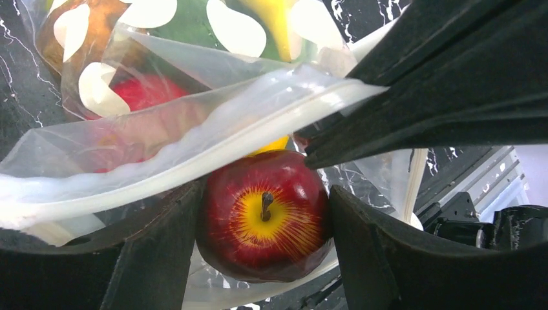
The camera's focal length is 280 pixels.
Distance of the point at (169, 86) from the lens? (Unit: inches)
roughly 4.1 in
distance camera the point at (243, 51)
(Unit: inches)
roughly 4.7 in
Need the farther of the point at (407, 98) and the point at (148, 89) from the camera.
the point at (148, 89)
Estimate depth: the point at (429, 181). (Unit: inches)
roughly 15.8 in
